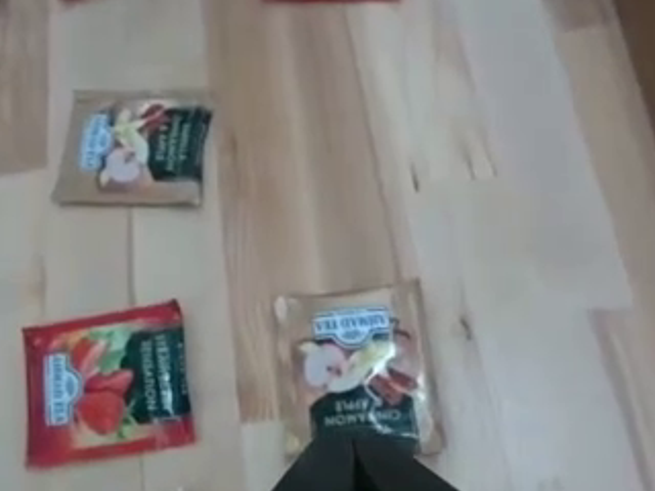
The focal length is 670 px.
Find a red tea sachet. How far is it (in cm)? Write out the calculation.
Position in the image: (107, 361)
Edges: (30, 395), (184, 373)
Apparent size = √((184 - 30)² + (395 - 373)²) = 156 px
Real size ≈ 7.0 cm
Depth = focal length · real size / apparent size = 670 · 7.0 / 156 = 30.1 cm
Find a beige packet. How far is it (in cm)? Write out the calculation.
Position in the image: (140, 129)
Edges: (67, 146), (206, 148)
Apparent size = √((206 - 67)² + (148 - 146)²) = 139 px
Real size ≈ 7.3 cm
Depth = focal length · real size / apparent size = 670 · 7.3 / 139 = 35.2 cm
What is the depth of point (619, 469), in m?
0.263
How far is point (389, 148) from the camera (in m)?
0.322
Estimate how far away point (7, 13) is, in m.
0.377
